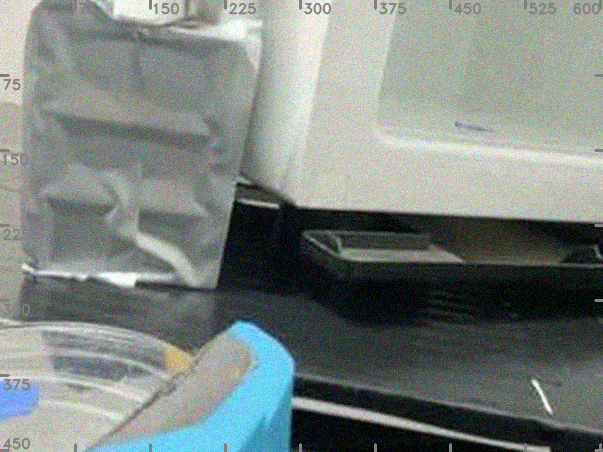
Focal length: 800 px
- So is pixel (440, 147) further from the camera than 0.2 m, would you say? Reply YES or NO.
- YES
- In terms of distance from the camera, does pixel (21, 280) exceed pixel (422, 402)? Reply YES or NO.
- YES
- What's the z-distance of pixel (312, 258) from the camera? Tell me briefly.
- Pixel (312, 258) is at a depth of 0.371 m.
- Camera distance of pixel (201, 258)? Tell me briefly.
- In camera coordinates, pixel (201, 258) has a depth of 0.359 m.
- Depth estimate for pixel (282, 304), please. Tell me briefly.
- Looking through the camera, pixel (282, 304) is about 0.364 m away.
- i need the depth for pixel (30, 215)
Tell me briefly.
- Seen from the camera, pixel (30, 215) lies at a depth of 0.348 m.
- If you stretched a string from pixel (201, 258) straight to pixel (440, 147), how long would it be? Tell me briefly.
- The straight-line distance between pixel (201, 258) and pixel (440, 147) is 0.121 m.
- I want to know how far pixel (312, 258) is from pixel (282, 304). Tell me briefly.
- Pixel (282, 304) lies at a distance from pixel (312, 258) of about 0.026 m.
